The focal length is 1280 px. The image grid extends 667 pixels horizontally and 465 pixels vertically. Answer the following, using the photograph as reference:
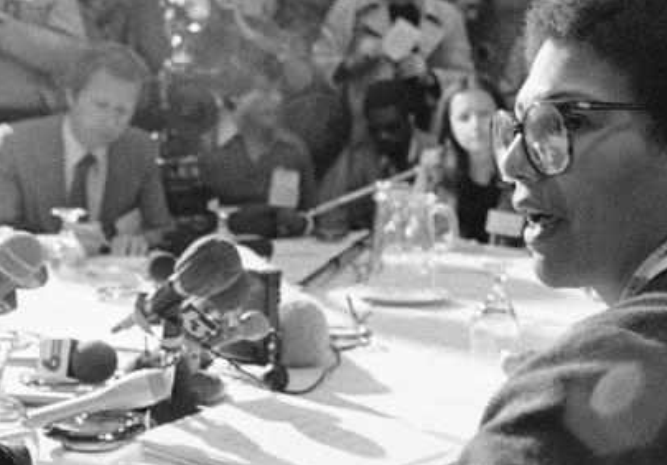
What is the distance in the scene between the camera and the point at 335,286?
3082 millimetres

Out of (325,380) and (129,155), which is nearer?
(325,380)

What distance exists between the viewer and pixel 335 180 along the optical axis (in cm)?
559

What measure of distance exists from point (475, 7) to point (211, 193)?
2.58 meters

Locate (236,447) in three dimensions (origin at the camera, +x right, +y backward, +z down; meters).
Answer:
(-0.12, -1.61, 0.27)

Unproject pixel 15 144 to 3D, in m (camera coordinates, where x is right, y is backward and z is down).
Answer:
(-0.92, -3.83, -0.26)

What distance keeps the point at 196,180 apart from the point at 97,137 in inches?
35.4

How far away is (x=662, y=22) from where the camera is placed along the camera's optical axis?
1.07m

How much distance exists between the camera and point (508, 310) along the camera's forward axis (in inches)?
93.2

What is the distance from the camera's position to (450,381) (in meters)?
2.10

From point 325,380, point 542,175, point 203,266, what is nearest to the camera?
point 542,175

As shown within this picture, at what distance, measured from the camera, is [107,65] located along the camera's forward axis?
380cm

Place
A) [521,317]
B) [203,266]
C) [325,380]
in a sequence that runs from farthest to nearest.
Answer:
[521,317]
[325,380]
[203,266]

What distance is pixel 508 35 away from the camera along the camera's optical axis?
25.1ft

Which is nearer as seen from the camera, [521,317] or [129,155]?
[521,317]

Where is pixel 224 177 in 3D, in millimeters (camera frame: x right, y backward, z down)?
(-403, -4844, -207)

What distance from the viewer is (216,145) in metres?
4.88

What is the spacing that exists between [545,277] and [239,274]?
2.30 feet

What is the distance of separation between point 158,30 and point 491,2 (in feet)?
6.58

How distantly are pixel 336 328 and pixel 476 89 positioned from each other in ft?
7.15

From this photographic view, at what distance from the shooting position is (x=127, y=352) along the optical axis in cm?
220

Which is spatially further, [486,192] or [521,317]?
[486,192]

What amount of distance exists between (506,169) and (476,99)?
10.6ft
